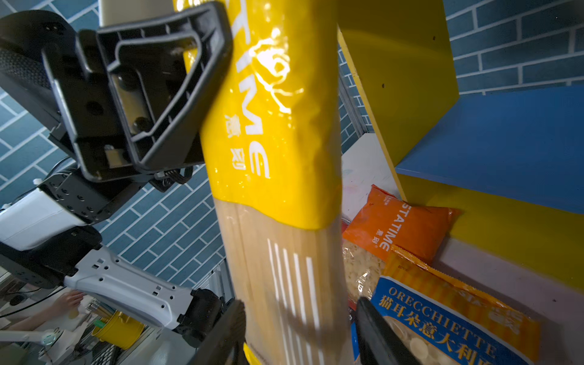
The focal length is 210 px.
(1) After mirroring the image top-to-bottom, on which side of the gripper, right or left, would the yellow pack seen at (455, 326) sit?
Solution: right
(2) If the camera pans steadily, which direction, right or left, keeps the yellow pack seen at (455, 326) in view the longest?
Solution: right
